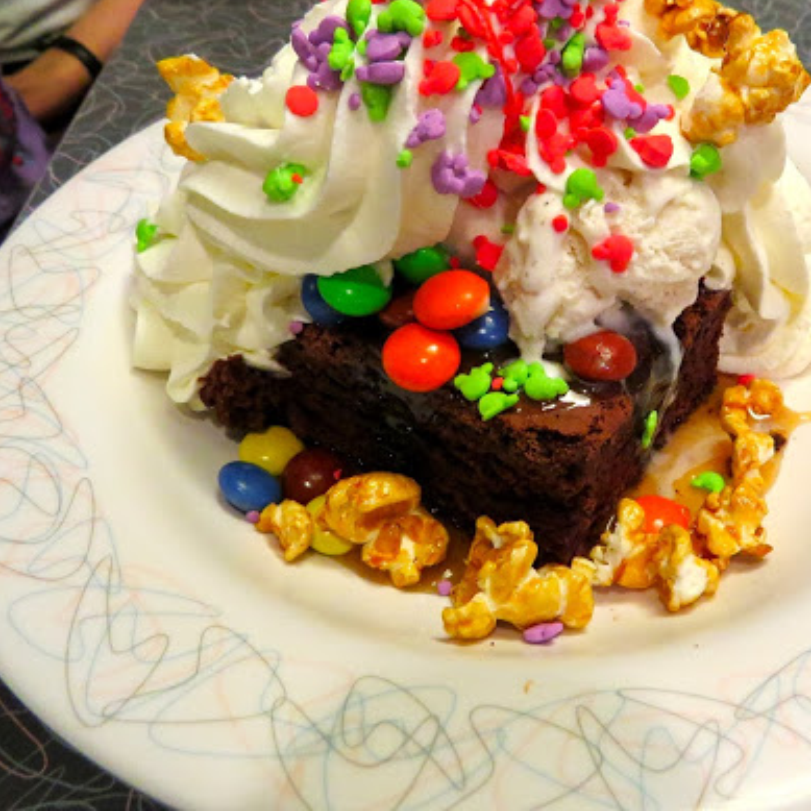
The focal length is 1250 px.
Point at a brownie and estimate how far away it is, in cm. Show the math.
Position in the image: (468, 447)
Endpoints: (201, 397), (672, 430)
Size in the image = √((672 - 201)² + (430 - 397)²) = 472 px
Real size ≈ 8.8 cm
Distance from the camera = focal length · real size / size in the image = 1250 · 8.8 / 472 = 23.3 cm
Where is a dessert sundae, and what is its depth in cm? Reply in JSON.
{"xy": [490, 255], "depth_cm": 22.2}
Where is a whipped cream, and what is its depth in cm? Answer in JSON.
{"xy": [528, 222], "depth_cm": 21.7}
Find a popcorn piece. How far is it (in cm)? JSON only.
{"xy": [741, 67], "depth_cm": 21.4}
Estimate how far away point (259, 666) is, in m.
0.18
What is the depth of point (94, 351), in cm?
23.6
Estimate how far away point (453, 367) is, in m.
0.22
